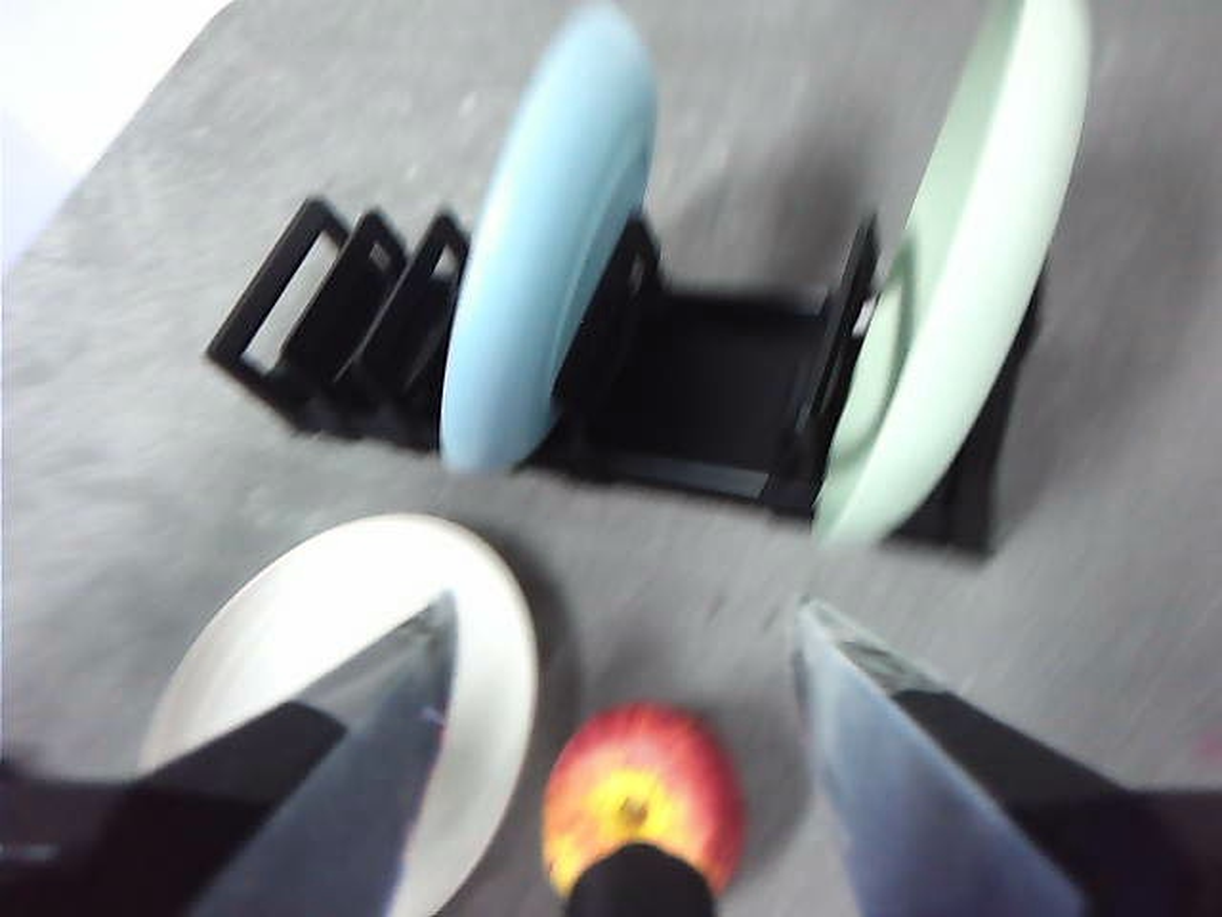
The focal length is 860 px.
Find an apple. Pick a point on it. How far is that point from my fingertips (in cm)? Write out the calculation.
Where the fingertips would meet: pixel (625, 622), depth ≈ 13.4 cm
Apple: pixel (642, 774), depth ≈ 29.1 cm
Ahead = object depth − fingertip depth = 29.1 − 13.4 = 15.7 cm
Right of the fingertips ≈ 0.6 cm
Down from the fingertips ≈ 8.2 cm
Distance = √(ahead² + right² + down²) = √(15.7² + 0.6² + 8.2²) = 17.7 cm
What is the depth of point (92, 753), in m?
0.458
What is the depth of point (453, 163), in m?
0.621
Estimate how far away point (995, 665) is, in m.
0.329
